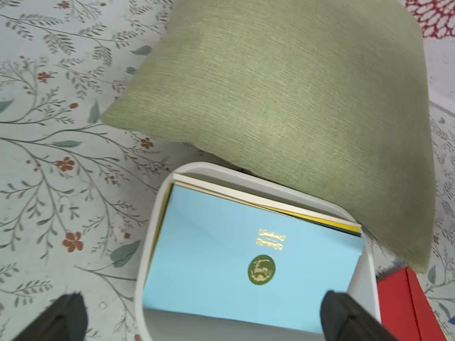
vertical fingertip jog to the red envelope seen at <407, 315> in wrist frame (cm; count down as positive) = +26.5
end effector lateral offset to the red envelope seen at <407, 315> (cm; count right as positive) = +25.5
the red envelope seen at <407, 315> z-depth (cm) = 37.4
